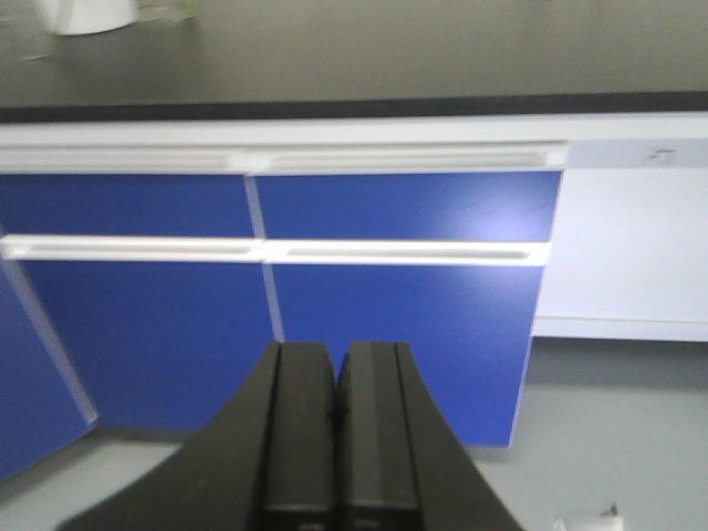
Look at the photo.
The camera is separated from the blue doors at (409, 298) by 0.76 metres.
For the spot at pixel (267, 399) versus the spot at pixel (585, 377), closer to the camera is the spot at pixel (267, 399).
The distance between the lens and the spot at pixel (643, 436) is 1.19 metres.
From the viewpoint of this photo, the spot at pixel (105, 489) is 1.19 metres away.
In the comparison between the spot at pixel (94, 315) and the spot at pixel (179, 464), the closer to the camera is the spot at pixel (179, 464).
